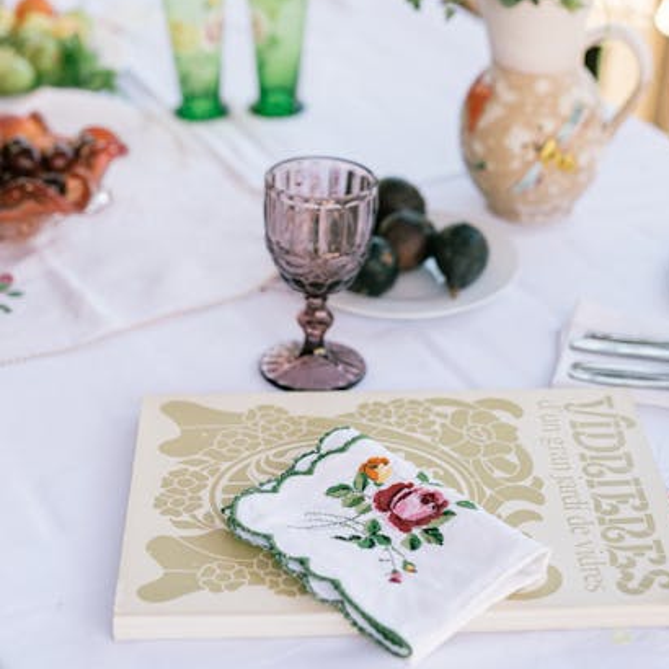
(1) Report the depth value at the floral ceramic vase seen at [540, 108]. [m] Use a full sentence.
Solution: The distance between the lens and the floral ceramic vase seen at [540, 108] is 1.62 meters.
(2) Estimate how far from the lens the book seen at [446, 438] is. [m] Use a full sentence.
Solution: Looking through the camera, the book seen at [446, 438] is about 1.38 meters away.
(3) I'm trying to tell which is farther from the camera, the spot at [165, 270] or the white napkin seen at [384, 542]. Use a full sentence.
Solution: Given the spot at [165, 270] and the white napkin seen at [384, 542], the farther one from the lens is the spot at [165, 270].
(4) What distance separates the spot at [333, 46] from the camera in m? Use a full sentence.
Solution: The z-distance from the camera to the spot at [333, 46] is 2.02 meters.
